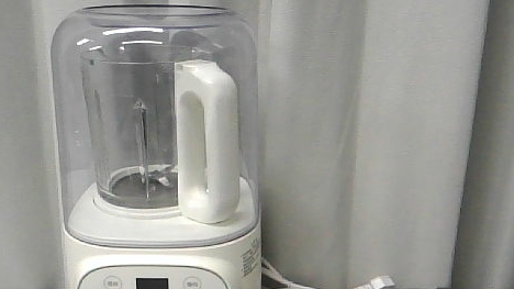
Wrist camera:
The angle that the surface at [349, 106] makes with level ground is 85°.
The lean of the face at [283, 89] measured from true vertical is 1°.
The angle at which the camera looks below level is 17°.
